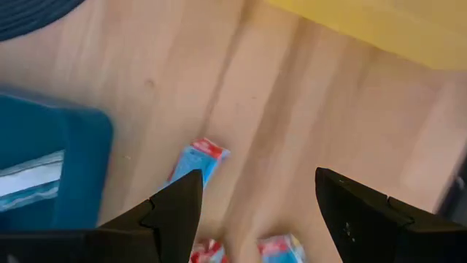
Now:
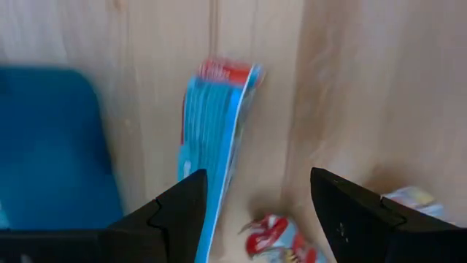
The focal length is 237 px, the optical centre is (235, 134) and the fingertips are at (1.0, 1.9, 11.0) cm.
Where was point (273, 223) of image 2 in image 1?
[212, 244]
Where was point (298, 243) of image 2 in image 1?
[224, 261]
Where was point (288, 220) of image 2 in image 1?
[221, 245]
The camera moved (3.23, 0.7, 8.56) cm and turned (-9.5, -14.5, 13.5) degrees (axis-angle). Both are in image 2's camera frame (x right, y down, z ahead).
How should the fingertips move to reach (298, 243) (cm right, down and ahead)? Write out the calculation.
Same point in image 1: (224, 261)
Lens distortion: small
Corrected for the turn = (224, 261) rotated by (9.5, 14.5, -13.5) degrees = (308, 210)
Parallax in y = 210 - 243 = -33 px
Pixels from centre = 210 - 134 = 76 px
Depth = (focal length * move down - pixels from centre * move ahead) / parallax = (237 * 0.7 - 76 * 8.56) / (-33) = (165.9 - 650.56) / (-33) = -484.66 / (-33) = 14.7 cm
Right of the camera = (x - centre x) * depth / focal length = (298 - 235) * 14.7 / 237 = 3.9 cm
Down from the camera = (y - centre y) * depth / focal length = (243 - 134) * 14.7 / 237 = 6.8 cm
Offset = (right, down, depth) - fingertips = (3.9, 6.8, 14.7) - (1.0, 1.9, 11.0) = (2.9, 4.9, 3.7) cm
Would the fingertips close on that exact spot? no
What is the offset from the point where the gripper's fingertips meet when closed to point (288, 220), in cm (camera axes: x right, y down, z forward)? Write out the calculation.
Same point in image 1: (221, 245)
Lens distortion: small
Corrected for the turn = (221, 245) rotated by (9.5, 14.5, -13.5) degrees = (301, 196)
Parallax in y = 196 - 220 = -24 px
Pixels from centre = 196 - 134 = 62 px
Depth = (focal length * move down - pixels from centre * move ahead) / parallax = (237 * 0.7 - 62 * 8.56) / (-24) = (165.9 - 530.72) / (-24) = -364.82 / (-24) = 15.2 cm
Right of the camera = (x - centre x) * depth / focal length = (288 - 235) * 15.2 / 237 = 3.4 cm
Down from the camera = (y - centre y) * depth / focal length = (220 - 134) * 15.2 / 237 = 5.5 cm
Offset = (right, down, depth) - fingertips = (3.4, 5.5, 15.2) - (1.0, 1.9, 11.0) = (2.4, 3.6, 4.2) cm
Would the fingertips close on that exact spot? no
